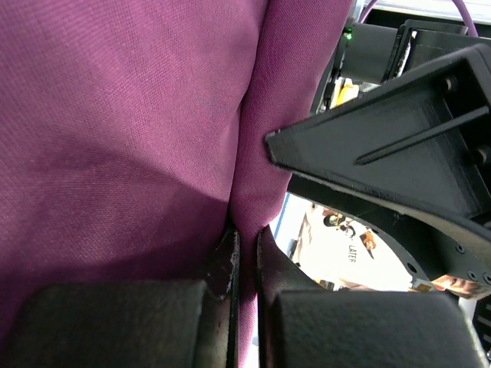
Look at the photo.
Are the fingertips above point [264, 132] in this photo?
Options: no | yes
no
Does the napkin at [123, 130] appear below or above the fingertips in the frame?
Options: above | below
above
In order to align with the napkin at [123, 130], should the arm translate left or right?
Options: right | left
left
